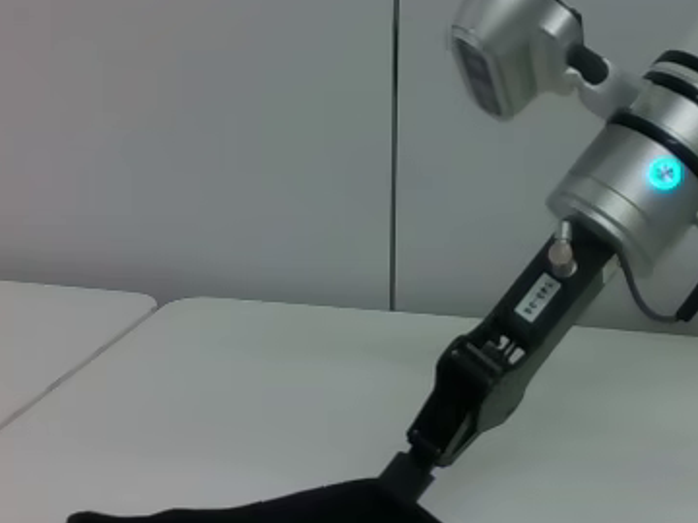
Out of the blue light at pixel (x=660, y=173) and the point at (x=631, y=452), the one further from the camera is the point at (x=631, y=452).
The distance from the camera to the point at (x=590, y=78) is 0.519 metres.
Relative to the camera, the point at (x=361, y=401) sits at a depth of 0.679 metres.
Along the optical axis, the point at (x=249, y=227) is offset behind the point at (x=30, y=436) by 0.219 metres.
